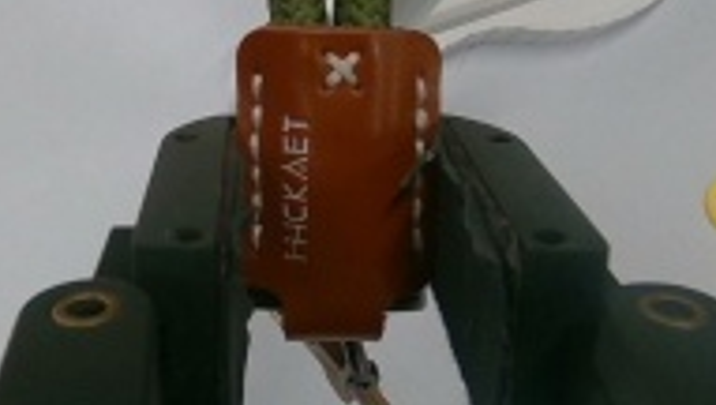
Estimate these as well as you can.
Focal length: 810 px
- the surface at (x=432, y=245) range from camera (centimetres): 10
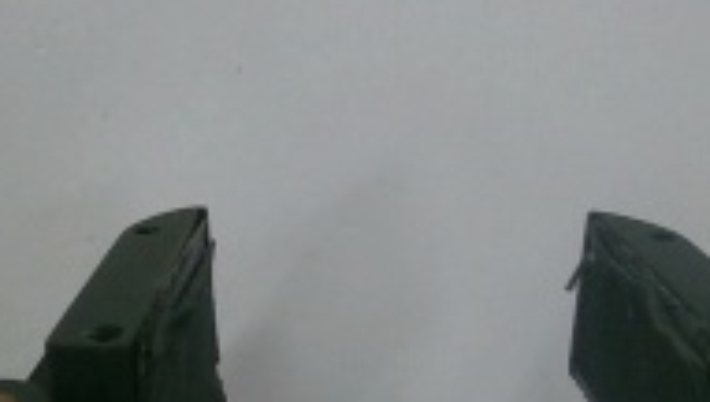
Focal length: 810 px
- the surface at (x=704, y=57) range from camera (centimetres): 18
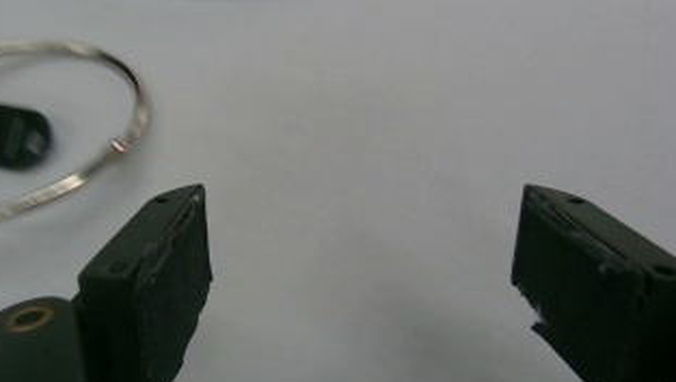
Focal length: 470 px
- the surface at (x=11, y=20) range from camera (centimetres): 19
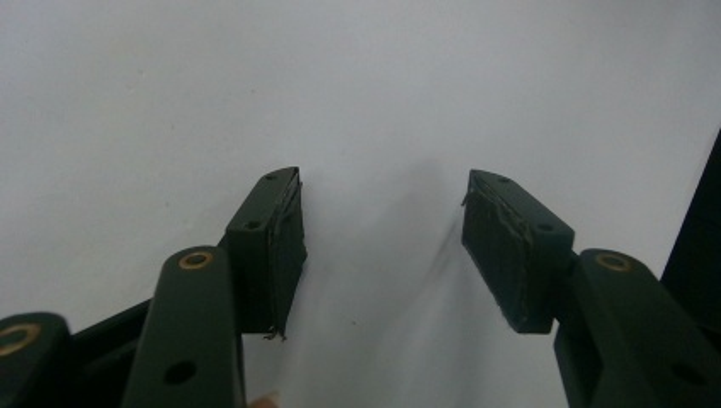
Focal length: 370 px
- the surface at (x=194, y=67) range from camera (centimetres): 11
